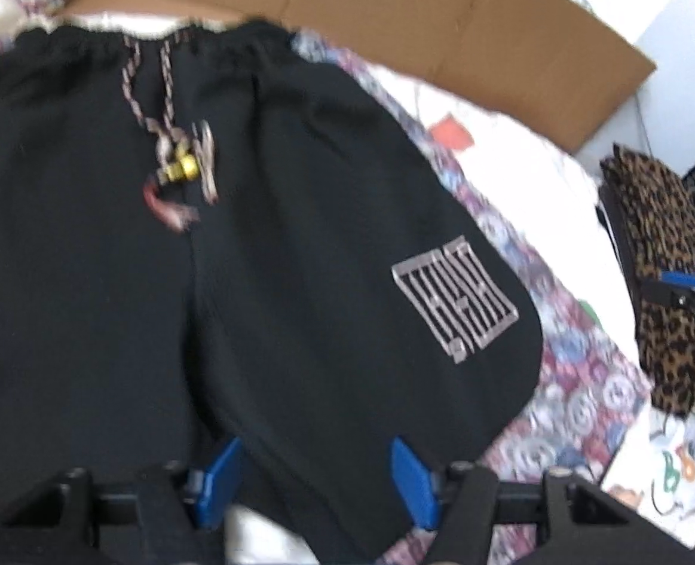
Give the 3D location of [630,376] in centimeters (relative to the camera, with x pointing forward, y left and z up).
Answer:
(34.0, -26.4, -7.7)

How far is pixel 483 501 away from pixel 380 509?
0.484 feet

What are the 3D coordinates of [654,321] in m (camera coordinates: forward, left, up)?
(0.377, -0.322, -0.029)

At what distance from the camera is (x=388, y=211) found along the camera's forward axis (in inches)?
13.10

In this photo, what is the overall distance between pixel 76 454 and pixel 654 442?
45.4cm

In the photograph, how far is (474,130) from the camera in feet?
1.539

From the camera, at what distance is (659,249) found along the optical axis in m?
0.395

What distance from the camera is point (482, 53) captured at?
1.646 ft

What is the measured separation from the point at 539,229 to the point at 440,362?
0.221m

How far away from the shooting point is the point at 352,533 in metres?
0.194

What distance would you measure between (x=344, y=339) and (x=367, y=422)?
5.1 cm

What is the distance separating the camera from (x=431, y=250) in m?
0.332

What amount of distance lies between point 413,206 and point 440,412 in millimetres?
167

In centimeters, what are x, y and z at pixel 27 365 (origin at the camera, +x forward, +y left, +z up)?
(18.0, 16.5, -3.8)

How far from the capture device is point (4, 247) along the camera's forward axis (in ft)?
0.675

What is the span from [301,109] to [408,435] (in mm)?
272

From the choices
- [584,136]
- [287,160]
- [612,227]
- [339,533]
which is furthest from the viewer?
[584,136]

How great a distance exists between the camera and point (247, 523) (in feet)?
0.603

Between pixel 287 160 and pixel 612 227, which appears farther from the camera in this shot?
pixel 612 227

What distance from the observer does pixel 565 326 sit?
0.351m

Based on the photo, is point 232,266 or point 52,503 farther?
point 232,266

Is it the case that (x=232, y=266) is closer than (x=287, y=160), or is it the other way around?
(x=232, y=266)

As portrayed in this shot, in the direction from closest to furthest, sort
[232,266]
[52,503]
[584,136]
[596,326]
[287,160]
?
[52,503], [232,266], [287,160], [596,326], [584,136]
